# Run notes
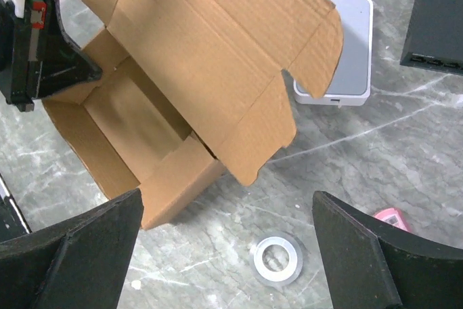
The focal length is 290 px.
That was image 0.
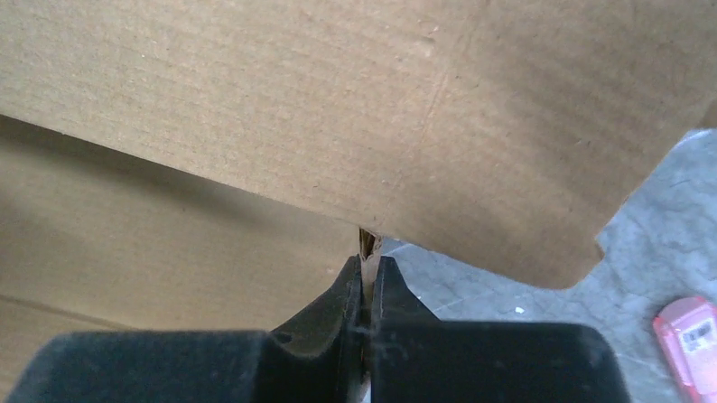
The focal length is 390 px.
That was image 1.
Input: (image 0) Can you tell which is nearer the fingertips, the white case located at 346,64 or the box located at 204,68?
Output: box
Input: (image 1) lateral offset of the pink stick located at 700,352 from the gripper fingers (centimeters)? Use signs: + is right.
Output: 15.0
